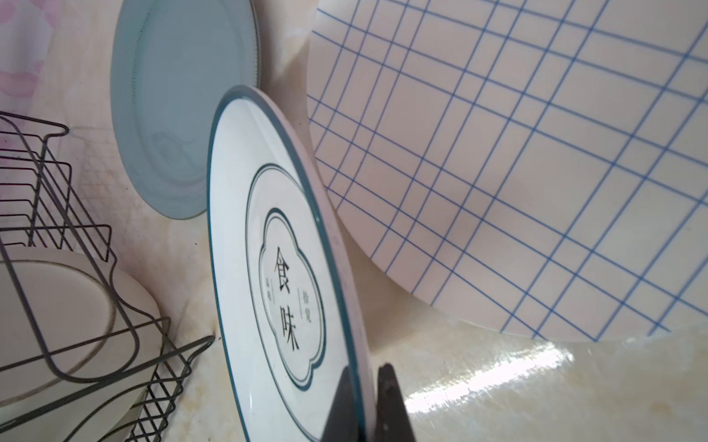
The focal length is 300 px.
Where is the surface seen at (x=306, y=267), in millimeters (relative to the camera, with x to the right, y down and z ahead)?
(-20, 19, 129)

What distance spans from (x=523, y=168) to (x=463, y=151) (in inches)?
1.21

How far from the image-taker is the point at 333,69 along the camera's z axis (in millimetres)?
194

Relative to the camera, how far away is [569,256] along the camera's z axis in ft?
0.453

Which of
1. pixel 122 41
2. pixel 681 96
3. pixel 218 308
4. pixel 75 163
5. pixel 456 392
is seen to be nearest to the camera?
pixel 681 96

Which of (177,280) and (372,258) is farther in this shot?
(177,280)

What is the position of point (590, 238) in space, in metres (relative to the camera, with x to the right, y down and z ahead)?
(0.109, 0.007, 0.133)

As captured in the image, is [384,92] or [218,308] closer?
[384,92]

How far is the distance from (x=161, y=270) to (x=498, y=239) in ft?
1.139

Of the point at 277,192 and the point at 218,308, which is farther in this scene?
the point at 218,308

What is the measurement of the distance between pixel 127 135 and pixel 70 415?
0.239 metres

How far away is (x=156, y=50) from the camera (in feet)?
0.970

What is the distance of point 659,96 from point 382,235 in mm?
140

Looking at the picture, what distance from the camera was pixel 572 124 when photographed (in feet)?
0.437

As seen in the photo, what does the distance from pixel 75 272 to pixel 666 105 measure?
1.438ft

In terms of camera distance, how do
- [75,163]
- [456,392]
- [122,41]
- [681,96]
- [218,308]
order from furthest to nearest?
1. [75,163]
2. [122,41]
3. [218,308]
4. [456,392]
5. [681,96]

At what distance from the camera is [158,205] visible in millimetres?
296

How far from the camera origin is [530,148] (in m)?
0.143

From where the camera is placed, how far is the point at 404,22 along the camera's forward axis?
17.0cm

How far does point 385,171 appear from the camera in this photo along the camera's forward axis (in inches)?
7.26

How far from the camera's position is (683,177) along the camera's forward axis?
4.54 inches

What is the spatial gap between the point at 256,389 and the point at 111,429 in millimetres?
164

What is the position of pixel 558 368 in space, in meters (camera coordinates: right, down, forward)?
(0.105, 0.071, 0.150)
